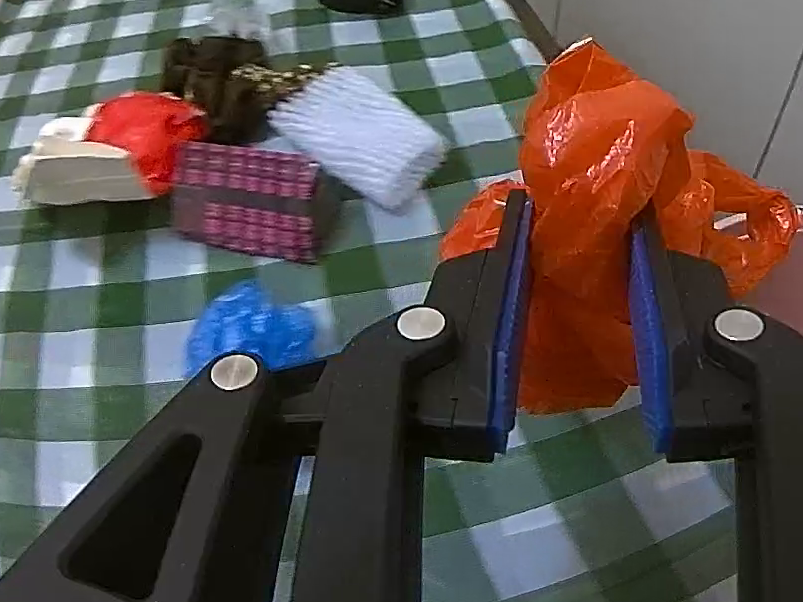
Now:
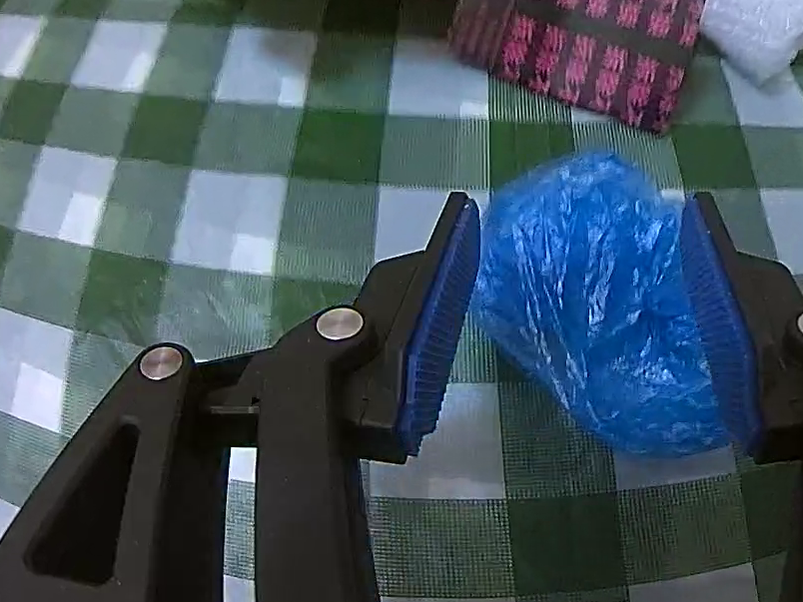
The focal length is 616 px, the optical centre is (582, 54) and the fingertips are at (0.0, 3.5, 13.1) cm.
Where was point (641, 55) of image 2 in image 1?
[282, 212]
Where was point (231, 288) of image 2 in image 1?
[73, 398]
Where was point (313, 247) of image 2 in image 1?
[113, 367]
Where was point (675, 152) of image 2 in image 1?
[324, 273]
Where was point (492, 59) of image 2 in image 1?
[200, 233]
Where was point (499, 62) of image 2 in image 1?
[204, 234]
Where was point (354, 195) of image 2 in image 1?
[131, 333]
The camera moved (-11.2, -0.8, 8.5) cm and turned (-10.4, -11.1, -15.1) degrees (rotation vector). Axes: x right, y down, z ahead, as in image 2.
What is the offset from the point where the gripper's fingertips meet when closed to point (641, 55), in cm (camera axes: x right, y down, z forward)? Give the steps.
Match in image 1: (282, 212)
Lens distortion: too large to triangulate
Depth ≈ 19.4 cm
Right of the camera = (x - centre x) · depth / focal length = (641 - 582) · 19.4 / 616 = 1.9 cm
Down from the camera = (y - centre y) · depth / focal length = (55 - 54) · 19.4 / 616 = 0.0 cm
From the fingertips = (right, down, depth) - fingertips = (1.9, 0.0, 19.4) - (0.0, 3.5, 13.1) = (1.9, -3.5, 6.3) cm
If I closed now, would that point be between the fingertips? no
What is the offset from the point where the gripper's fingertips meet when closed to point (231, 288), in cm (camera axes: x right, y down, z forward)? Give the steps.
Match in image 1: (73, 398)
Lens distortion: too large to triangulate
Depth ≈ 13.6 cm
Right of the camera ≈ -9.4 cm
Down from the camera ≈ 6.2 cm
From the fingertips = (right, down, depth) - fingertips = (-9.4, 6.2, 13.6) - (0.0, 3.5, 13.1) = (-9.4, 2.7, 0.5) cm
If I closed now, would that point be between the fingertips? no
